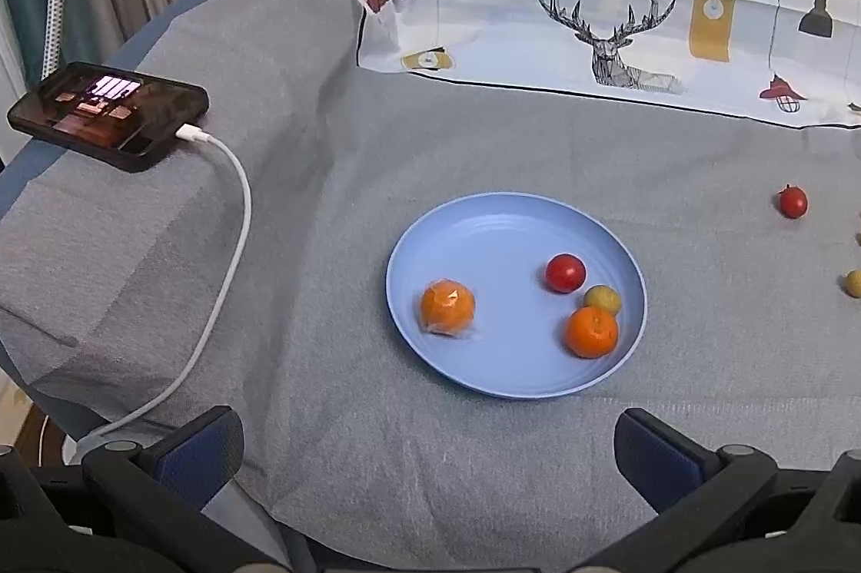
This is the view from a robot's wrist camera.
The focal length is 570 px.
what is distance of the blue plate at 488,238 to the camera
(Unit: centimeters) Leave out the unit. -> 47
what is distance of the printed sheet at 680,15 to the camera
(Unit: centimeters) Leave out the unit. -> 66
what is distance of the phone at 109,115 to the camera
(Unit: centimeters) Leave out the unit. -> 32
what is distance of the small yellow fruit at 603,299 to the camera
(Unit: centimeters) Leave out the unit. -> 41
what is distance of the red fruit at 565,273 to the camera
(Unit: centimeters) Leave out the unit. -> 43
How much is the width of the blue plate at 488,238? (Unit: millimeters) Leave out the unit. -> 196
